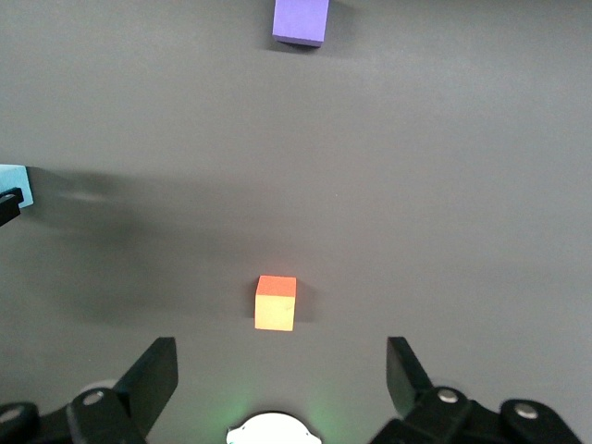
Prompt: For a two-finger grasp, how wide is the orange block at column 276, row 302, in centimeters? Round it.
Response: Roughly 6 centimeters.

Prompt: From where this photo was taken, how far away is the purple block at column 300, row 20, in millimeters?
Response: Roughly 418 millimeters.

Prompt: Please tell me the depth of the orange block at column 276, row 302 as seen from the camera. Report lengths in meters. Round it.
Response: Roughly 0.55 meters.

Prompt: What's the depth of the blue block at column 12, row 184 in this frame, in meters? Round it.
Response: Roughly 0.50 meters.

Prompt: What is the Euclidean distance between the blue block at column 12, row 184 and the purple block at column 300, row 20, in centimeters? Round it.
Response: Roughly 45 centimeters.

